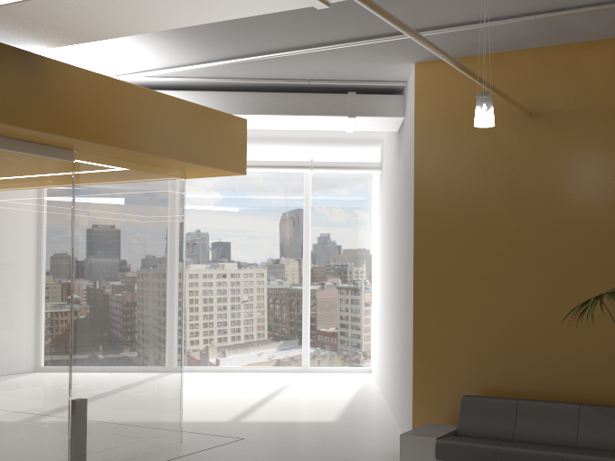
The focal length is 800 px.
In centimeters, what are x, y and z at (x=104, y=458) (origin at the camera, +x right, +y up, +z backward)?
(-216, -244, -864)

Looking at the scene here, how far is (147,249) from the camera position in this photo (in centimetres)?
931

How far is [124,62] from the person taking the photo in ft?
31.6

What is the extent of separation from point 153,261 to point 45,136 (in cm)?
223

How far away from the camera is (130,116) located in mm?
8425

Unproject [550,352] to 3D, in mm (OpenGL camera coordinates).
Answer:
(2563, -1293, -8283)

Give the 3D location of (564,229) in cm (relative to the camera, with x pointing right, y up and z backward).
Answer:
(271, 2, -829)

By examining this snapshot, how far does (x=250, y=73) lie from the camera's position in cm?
997

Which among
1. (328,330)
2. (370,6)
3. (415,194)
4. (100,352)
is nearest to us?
(370,6)

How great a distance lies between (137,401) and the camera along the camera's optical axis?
9081 millimetres

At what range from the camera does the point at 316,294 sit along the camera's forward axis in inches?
678

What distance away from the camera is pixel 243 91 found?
1052 cm

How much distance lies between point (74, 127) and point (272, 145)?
7636 millimetres

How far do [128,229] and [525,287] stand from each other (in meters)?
4.39

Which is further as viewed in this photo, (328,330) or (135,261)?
(328,330)

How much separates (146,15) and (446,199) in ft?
13.3

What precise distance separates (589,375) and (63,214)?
5613 millimetres

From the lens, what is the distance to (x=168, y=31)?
27.5 ft

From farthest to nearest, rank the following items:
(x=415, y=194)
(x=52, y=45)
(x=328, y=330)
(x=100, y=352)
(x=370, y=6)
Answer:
(x=328, y=330), (x=415, y=194), (x=100, y=352), (x=52, y=45), (x=370, y=6)

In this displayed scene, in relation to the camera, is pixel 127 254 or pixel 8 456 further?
pixel 127 254

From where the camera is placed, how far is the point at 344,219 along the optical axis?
1731cm

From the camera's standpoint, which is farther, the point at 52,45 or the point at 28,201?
the point at 28,201

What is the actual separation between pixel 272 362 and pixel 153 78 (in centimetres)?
846
